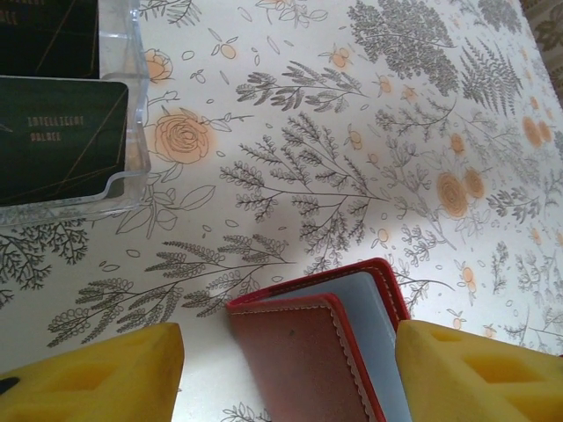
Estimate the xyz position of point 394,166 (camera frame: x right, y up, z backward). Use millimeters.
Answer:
(81, 33, -251)

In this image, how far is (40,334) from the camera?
12.1 cm

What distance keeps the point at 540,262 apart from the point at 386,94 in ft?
0.767

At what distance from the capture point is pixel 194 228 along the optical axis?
0.527ft

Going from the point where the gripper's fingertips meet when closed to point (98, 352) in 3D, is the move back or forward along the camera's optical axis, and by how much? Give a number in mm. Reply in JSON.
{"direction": "back", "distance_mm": 23}

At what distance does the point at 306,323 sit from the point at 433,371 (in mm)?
49

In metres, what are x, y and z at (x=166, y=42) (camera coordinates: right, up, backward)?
(-0.061, 0.088, -0.177)

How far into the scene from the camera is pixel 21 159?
109 millimetres

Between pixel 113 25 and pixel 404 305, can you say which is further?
pixel 113 25

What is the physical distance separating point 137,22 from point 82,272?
4.83 inches

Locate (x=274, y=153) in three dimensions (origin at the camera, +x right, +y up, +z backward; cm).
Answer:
(-0.6, 3.3, -19.6)

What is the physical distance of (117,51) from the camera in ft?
0.526

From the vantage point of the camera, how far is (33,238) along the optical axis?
0.416ft

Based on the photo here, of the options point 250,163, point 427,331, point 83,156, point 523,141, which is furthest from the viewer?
point 523,141

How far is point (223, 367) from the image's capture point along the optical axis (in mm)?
152

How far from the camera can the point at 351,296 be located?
117 millimetres

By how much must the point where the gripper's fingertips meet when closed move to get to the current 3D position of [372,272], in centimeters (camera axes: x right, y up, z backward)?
(3.1, 1.2, -3.2)

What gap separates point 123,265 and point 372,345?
10.2 cm

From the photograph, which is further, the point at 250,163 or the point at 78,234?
the point at 250,163

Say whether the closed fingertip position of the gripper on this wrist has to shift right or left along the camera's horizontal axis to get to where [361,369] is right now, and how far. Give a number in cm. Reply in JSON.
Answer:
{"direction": "right", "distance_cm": 2.0}

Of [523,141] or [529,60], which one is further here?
[529,60]

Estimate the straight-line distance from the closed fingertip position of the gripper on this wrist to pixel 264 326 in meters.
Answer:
0.041

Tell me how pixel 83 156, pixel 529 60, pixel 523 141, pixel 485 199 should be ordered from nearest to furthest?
pixel 83 156
pixel 485 199
pixel 523 141
pixel 529 60

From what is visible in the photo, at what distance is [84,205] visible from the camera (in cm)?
13.6

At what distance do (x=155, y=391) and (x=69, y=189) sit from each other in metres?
0.091

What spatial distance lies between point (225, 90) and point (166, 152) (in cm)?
5.2

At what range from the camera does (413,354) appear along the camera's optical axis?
0.075m
